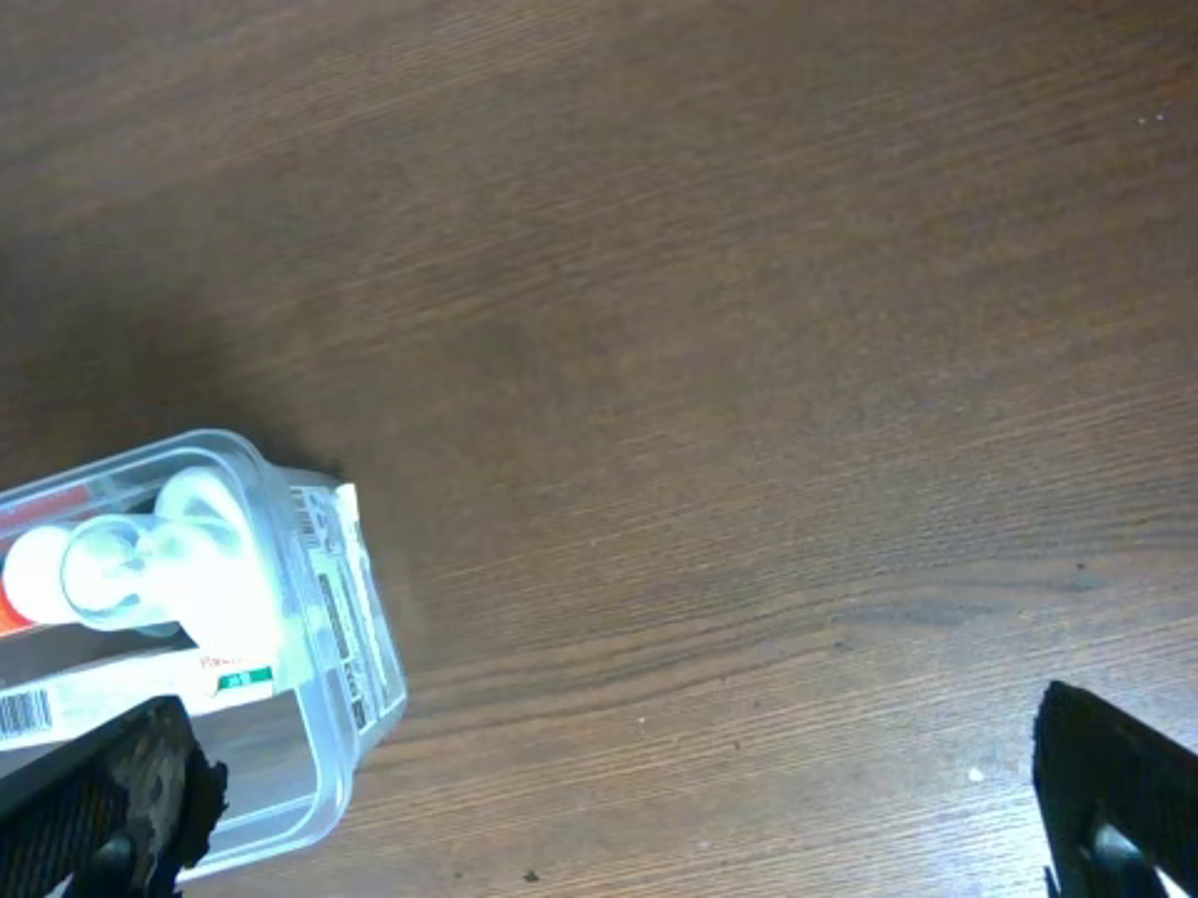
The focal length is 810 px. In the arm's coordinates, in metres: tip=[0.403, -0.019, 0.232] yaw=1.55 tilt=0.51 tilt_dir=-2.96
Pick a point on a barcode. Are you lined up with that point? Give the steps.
Barcode: pixel (18, 712)
Going straight down, the gripper lands at: (650, 572)
Error right in the picture ≈ -0.237 m
Error up in the picture ≈ -0.054 m
Picture right, in the arm's axes = (cos(yaw), sin(yaw)) = (cos(1.55), sin(1.55)) = (0.021, 1.000)
Picture up, in the arm's axes = (-sin(yaw), cos(yaw)) = (-1.000, 0.021)
Move = error right · picture right + error up · picture up = -0.237 · (0.021, 1.000) + (-0.054) · (-1.000, 0.021) = (0.049, -0.238) m
Goal = tip + move = (0.403, -0.019) + (0.049, -0.238) = (0.452, -0.257) m
Distance to move = √(0.049² + (-0.238)²) = 0.243 m
Lined up (within 0.02 m)? 0.243 ≥ 0.02, so no
